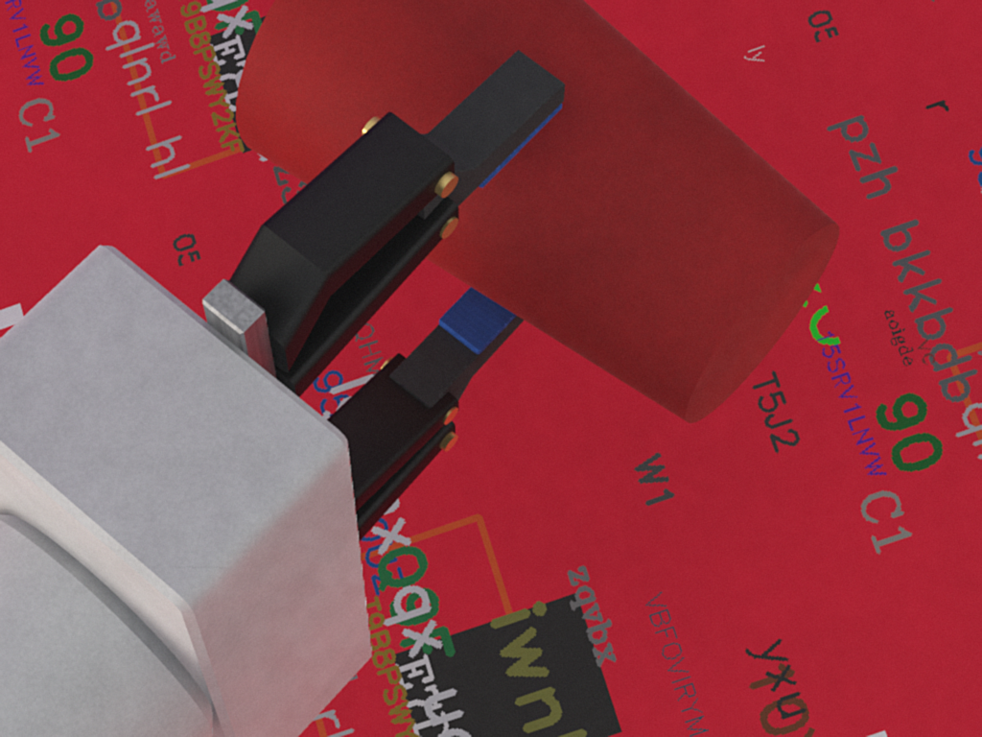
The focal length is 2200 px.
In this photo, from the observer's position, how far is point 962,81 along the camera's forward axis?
22.11 inches

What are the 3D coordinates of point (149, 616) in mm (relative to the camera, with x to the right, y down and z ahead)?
(-59, 43, 376)

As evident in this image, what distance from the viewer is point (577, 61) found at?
428mm

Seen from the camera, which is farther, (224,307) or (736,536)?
(736,536)

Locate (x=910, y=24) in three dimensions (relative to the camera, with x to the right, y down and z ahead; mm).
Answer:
(108, -89, 568)

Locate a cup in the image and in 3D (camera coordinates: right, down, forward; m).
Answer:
[583, 202], at (0.018, -0.032, 0.420)

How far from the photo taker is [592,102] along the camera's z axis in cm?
42.4

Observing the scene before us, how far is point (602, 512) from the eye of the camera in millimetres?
547

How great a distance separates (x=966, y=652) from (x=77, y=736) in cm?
23.7

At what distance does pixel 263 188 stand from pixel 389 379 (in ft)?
0.417

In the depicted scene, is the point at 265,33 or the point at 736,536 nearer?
the point at 265,33

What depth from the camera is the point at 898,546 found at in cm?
53.4

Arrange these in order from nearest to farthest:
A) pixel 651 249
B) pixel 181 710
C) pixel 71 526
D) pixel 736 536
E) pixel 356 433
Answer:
pixel 71 526 → pixel 181 710 → pixel 651 249 → pixel 356 433 → pixel 736 536

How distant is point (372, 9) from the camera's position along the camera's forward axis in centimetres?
42.9

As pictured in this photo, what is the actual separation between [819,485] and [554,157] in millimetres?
154

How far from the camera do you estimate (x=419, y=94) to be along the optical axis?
42.7 cm

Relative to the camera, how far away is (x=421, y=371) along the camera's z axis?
47.2cm

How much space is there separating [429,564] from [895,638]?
0.116 metres
